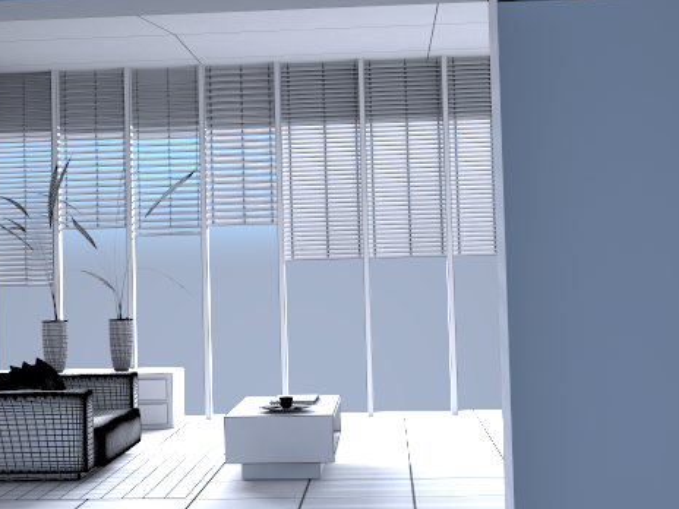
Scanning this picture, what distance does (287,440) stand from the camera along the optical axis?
7.67 metres

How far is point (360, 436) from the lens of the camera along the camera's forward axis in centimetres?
969

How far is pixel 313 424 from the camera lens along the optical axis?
302 inches

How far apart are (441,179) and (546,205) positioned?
20.8 ft

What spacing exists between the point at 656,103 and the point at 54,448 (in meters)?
4.47

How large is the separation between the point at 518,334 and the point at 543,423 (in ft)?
1.10

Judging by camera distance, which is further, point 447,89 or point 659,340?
point 447,89

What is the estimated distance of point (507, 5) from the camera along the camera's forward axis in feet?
15.7

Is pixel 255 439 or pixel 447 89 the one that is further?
pixel 447 89

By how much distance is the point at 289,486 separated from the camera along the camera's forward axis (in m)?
7.51

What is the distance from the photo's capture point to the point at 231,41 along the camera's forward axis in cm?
1003

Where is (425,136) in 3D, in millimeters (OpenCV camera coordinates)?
(735, -1015, 11109)

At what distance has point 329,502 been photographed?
696cm

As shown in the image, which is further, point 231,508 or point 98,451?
point 98,451

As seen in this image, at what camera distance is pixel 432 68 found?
11.1 m

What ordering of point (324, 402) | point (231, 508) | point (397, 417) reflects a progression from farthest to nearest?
1. point (397, 417)
2. point (324, 402)
3. point (231, 508)

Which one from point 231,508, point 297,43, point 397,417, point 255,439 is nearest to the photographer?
point 231,508

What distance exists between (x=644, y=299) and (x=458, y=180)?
251 inches

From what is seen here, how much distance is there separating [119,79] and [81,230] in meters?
1.69

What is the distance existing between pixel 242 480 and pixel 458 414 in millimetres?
3616

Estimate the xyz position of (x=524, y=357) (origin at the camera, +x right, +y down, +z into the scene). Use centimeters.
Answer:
(68, 38, 476)

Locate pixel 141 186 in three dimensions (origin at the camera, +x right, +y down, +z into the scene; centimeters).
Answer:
(-173, -59, 1117)

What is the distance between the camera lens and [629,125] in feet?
15.6
